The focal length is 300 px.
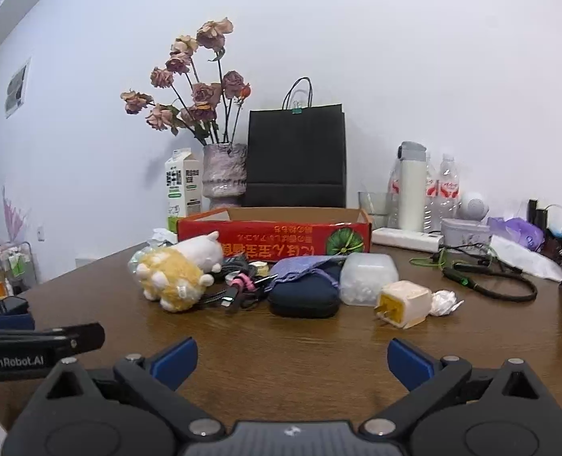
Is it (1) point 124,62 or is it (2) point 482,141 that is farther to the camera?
(1) point 124,62

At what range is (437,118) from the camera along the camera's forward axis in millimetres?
701

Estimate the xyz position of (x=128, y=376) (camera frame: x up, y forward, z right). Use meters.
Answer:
(-0.040, 0.069, -0.044)

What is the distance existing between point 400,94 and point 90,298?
840 mm

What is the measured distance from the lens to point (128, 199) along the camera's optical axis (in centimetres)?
105.2

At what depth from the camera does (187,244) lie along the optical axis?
371 millimetres

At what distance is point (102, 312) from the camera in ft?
1.00

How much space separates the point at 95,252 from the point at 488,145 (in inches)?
60.39

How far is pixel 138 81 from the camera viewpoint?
962 mm

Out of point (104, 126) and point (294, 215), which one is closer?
point (294, 215)

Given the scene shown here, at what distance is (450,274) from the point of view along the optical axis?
0.39 metres

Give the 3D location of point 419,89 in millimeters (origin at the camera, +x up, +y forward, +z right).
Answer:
(397, 702, 371)

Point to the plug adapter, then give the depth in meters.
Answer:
[403,304], 0.255 meters

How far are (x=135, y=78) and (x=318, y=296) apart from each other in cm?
112.9

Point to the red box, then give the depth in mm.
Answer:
(277,244), 472 mm

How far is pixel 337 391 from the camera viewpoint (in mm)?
180

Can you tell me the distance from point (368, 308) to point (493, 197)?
649 mm

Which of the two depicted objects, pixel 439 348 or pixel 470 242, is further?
pixel 470 242

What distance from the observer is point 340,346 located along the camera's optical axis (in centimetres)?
23.7
